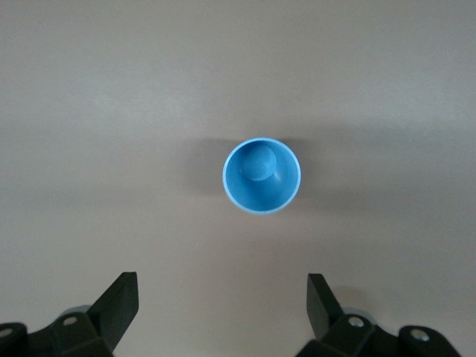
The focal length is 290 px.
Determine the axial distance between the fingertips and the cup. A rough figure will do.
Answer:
Around 0.25 m to go.
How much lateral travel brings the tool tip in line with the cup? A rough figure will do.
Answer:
0.04 m to the right or so.
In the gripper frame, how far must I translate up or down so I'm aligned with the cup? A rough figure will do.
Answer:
0.06 m up.
